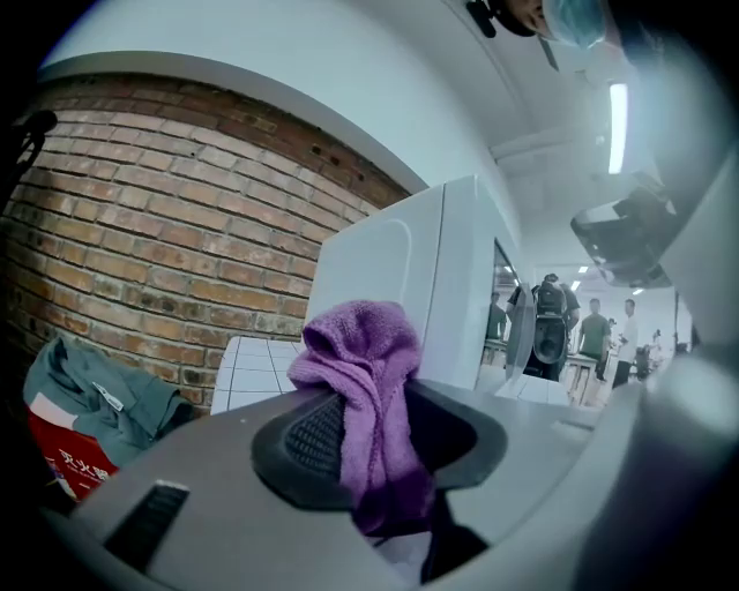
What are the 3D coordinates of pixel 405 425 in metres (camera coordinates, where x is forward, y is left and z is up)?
(0.092, -0.021, -0.080)

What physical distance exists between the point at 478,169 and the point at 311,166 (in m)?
1.294

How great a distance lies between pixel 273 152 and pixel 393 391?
659mm

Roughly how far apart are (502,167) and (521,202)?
952mm

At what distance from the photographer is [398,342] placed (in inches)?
4.15

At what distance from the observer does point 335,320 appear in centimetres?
9.9

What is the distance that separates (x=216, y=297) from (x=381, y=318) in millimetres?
469

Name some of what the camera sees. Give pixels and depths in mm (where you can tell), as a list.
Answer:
- cloth (361, 382): 93 mm
- microwave (455, 289)

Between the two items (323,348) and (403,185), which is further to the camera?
(403,185)

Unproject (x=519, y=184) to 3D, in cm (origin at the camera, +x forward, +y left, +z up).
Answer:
(178.2, -208.7, 157.8)

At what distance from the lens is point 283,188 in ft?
1.444

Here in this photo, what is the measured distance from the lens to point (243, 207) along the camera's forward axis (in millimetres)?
379

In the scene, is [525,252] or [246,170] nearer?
[246,170]

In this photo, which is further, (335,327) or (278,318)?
(278,318)

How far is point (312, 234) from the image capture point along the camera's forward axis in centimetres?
50.8

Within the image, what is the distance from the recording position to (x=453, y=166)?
77.8 centimetres

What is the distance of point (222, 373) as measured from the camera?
0.209 m

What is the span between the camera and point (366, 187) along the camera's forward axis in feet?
2.031
